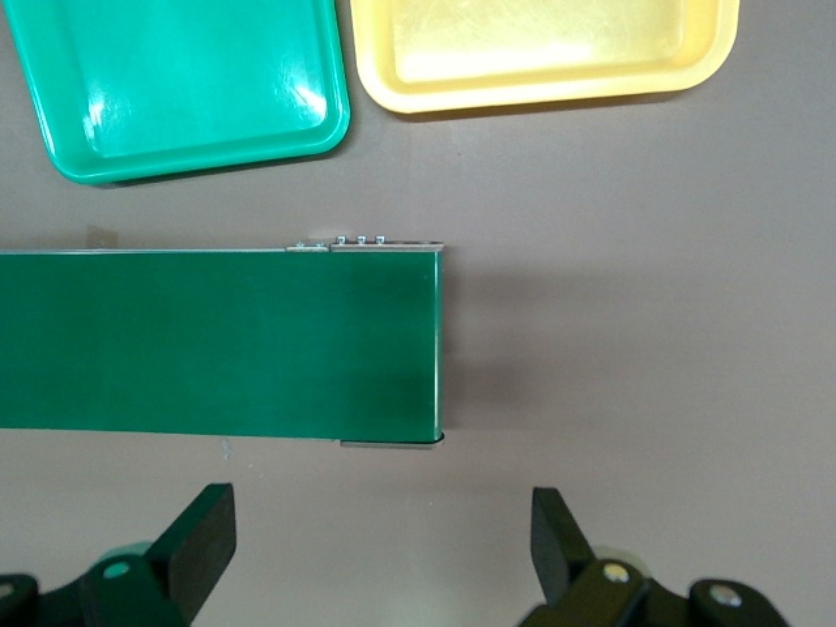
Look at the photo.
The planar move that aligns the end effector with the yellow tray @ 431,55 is 21 mm to the right and 232 mm up.
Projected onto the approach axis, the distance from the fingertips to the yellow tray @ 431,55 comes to 250 mm.
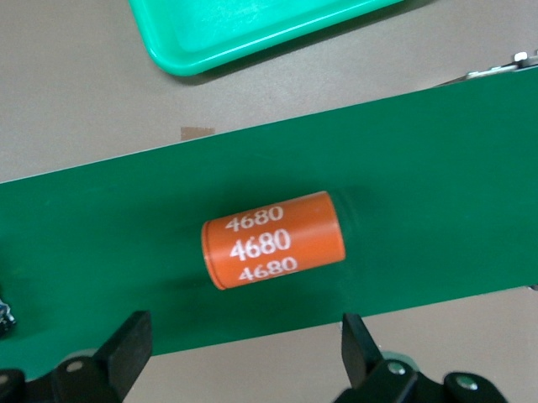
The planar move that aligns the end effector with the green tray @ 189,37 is 55 mm to the left and 182 mm up.
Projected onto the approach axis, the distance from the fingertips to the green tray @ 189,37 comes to 123 mm.
